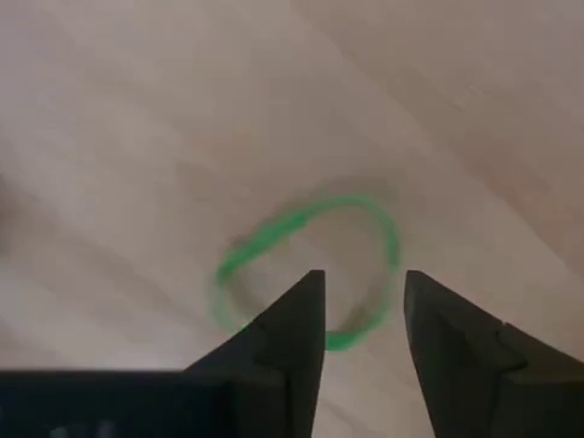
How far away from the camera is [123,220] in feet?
0.42

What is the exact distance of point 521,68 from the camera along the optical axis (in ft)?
0.34

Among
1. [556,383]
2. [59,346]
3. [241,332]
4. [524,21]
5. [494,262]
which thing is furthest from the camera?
[59,346]

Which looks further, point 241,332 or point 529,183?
point 529,183

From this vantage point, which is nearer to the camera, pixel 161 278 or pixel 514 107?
pixel 514 107

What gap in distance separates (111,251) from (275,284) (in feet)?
0.18

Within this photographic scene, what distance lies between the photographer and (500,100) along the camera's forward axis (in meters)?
0.11

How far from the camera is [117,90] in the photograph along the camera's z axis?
0.12 metres

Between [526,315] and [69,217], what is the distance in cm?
15.5

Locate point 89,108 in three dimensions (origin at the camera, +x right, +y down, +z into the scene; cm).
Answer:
(-5.8, -3.2, 11.8)

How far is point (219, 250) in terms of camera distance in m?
0.13

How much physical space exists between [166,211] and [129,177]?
0.048ft

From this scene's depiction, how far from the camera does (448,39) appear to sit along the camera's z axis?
4.09 inches

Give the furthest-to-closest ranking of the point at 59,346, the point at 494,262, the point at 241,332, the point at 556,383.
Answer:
1. the point at 59,346
2. the point at 494,262
3. the point at 241,332
4. the point at 556,383

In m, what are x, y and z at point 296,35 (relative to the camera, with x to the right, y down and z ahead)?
(0.001, -0.049, 0.107)

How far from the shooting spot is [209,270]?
0.437ft

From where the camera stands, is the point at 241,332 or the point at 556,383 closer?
the point at 556,383

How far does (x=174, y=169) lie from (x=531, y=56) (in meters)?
0.11

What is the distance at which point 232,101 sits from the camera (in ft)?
0.37

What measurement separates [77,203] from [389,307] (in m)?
0.11

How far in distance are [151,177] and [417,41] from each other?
86 millimetres

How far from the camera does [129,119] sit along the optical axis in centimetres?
11.8

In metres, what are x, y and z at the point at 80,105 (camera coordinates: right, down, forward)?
(-0.060, -0.032, 0.118)
